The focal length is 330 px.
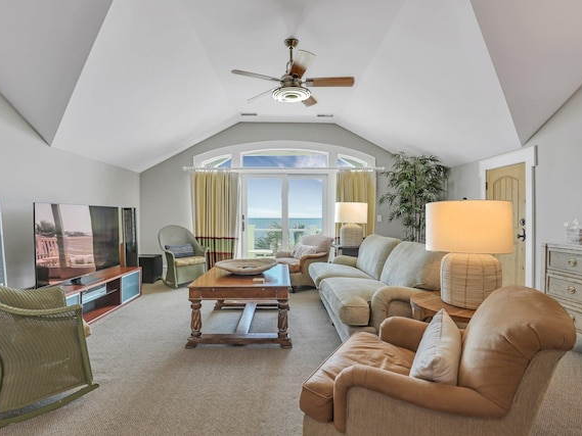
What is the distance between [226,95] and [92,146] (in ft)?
6.14

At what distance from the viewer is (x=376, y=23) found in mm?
3026

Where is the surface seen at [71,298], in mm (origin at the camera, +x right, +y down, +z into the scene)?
(-1993, 732, 2950)

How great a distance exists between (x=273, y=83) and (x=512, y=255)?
366cm

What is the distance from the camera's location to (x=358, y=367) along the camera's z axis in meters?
1.23

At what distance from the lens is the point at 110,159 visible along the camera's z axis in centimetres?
471

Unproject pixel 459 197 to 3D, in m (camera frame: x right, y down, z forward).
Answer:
(2.64, -0.32, 5.21)

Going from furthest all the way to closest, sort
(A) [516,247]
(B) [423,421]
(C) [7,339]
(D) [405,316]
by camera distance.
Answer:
(A) [516,247] > (D) [405,316] > (C) [7,339] > (B) [423,421]

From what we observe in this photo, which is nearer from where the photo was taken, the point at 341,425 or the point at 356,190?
the point at 341,425

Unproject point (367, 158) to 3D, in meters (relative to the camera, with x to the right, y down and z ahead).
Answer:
(1.41, -1.09, 6.08)

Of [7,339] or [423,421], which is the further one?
[7,339]

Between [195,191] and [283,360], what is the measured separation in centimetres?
403

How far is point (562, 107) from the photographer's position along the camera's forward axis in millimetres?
3113

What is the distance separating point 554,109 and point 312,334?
3102 mm

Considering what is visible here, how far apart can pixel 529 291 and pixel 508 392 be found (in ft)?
1.43

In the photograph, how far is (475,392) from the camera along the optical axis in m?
1.11

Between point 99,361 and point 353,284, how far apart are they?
2.11 metres

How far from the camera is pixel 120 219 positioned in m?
4.32

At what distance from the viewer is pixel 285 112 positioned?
548 centimetres

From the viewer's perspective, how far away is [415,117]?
4358 mm

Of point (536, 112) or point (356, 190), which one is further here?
point (356, 190)

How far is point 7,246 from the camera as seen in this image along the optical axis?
3.03m

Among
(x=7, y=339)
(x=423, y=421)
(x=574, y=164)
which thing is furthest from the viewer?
(x=574, y=164)
